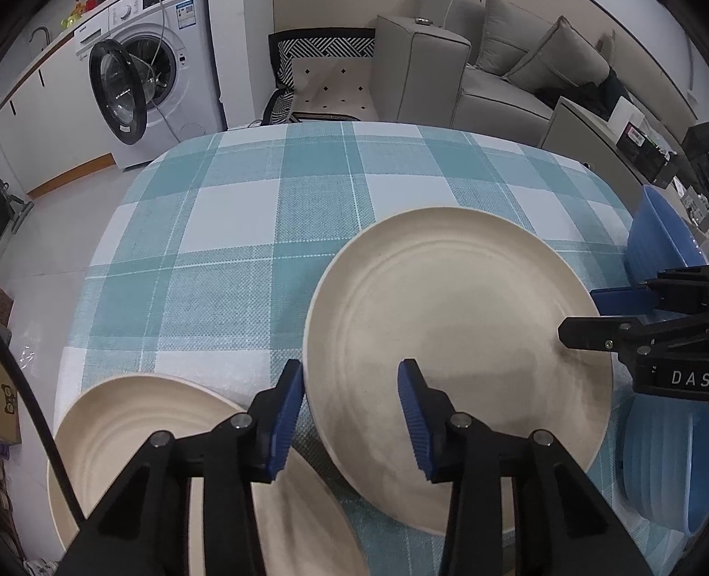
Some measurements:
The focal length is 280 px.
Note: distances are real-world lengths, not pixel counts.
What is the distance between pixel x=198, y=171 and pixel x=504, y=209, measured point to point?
~0.298 m
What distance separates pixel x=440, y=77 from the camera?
~0.644 m
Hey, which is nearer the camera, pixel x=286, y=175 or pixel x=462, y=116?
Pixel x=286, y=175
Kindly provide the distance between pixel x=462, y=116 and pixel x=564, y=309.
~0.855 m
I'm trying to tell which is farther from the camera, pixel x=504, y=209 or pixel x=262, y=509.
Pixel x=504, y=209
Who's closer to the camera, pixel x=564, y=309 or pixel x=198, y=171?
Pixel x=564, y=309
